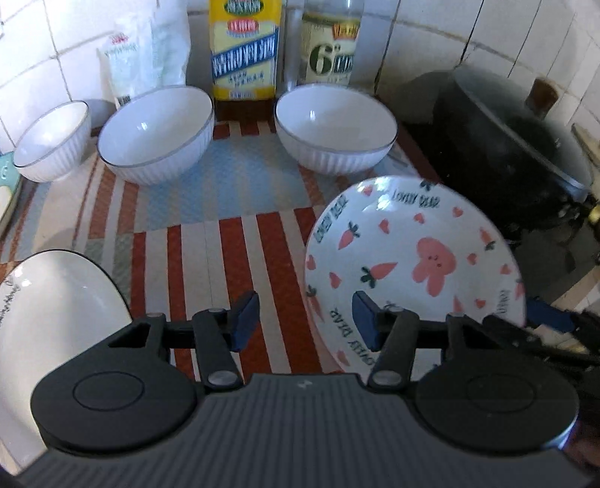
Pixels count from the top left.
Estimate the distance from the camera to the point at (246, 53).
24.6 cm.
Quick one: depth of the spot at (381, 298)?
20.7 cm.
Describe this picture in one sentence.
A black gripper reaches over a kitchen counter covered with a striped cloth, where white bowls and plates sit near bottles, a white packet and a dark lidded pan against a tiled wall.
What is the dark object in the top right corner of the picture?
A lidded cooking pan
